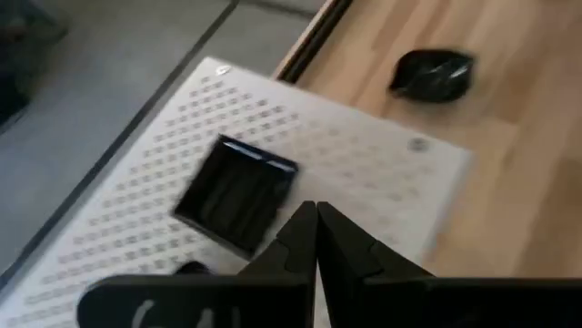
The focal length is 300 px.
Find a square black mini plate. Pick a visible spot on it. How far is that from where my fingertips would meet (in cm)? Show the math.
Where the fingertips would meet: at (320, 217), depth ~ 11.0 cm
Square black mini plate: at (238, 190), depth ~ 18.9 cm
Forward = object depth - fingertip depth = 18.9 - 11.0 = 7.9 cm
Right of the fingertips ~ -4.5 cm
Down from the fingertips ~ -0.3 cm
Distance = sqrt(forward**2 + right**2 + down**2) = sqrt(7.9**2 + (-4.5)**2 + (-0.3)**2) = 9.1 cm
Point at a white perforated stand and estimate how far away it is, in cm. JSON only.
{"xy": [382, 182], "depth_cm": 18.0}
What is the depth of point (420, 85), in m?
0.355
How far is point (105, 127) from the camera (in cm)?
171.1
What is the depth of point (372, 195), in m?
0.178
